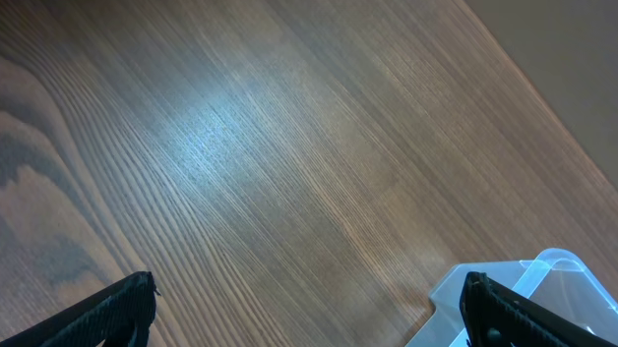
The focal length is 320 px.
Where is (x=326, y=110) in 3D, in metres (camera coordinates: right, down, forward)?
(0.022, -0.080, 0.407)

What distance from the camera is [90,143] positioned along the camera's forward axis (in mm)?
345

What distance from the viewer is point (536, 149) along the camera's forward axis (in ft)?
1.50

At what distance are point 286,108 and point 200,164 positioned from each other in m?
0.12

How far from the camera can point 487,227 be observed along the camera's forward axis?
41.7cm

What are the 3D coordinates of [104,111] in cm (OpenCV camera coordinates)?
(-22.7, -6.9, 35.4)

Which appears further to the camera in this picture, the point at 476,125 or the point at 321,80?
the point at 476,125

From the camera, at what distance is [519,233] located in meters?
0.42

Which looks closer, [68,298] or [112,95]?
[68,298]

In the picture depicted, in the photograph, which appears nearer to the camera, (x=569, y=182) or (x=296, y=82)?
(x=296, y=82)

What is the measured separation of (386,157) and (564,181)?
0.28 m

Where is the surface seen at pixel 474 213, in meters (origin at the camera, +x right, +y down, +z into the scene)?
(0.219, 0.053, 0.418)

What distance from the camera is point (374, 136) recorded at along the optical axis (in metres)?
0.41

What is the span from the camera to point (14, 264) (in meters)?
0.31

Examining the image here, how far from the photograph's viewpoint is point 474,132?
0.44 meters

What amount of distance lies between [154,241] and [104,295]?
0.29 metres

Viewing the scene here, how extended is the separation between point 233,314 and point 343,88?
30.0 centimetres

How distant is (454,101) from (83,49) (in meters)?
0.47

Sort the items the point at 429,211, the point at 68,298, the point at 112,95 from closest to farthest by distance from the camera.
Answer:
the point at 68,298, the point at 112,95, the point at 429,211

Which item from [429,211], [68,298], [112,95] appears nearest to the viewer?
[68,298]

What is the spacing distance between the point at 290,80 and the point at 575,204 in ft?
1.45

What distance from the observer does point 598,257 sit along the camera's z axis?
44.2 cm

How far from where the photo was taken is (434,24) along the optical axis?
0.47 metres
